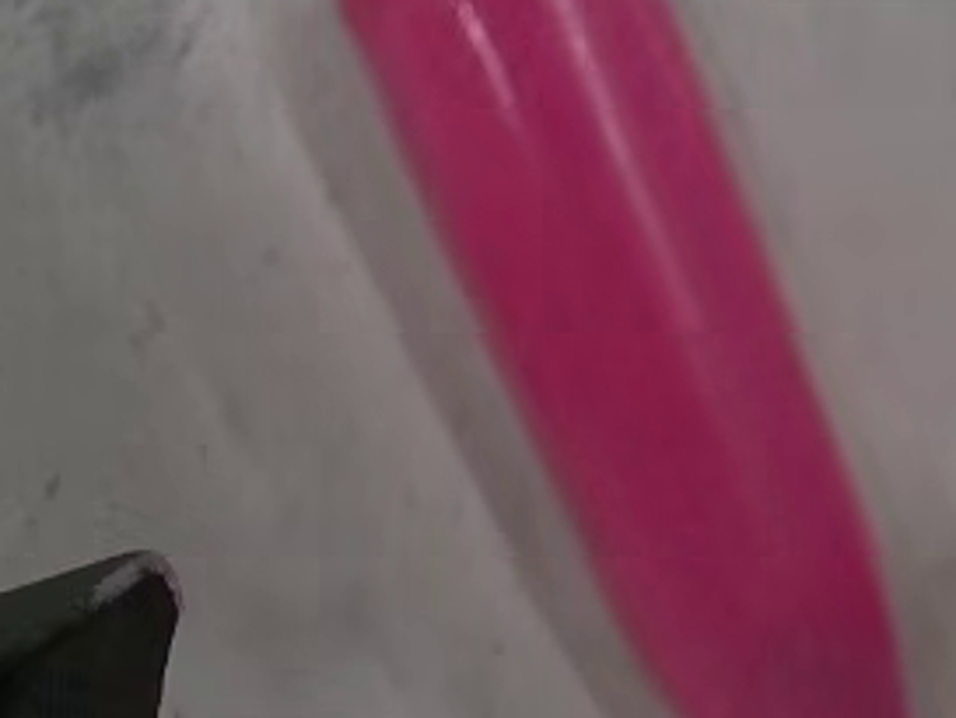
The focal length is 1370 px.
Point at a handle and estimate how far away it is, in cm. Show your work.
Location: (649, 541)
Endpoints: (541, 451), (792, 344)
Apparent span = √((792 − 541)² + (451 − 344)²) = 273 px
Real span ≈ 1.8 cm
Depth = focal length × real span / apparent span = 1370 × 1.8 / 273 = 9.0 cm
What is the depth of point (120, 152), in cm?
9.8
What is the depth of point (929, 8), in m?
0.098
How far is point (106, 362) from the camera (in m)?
0.103
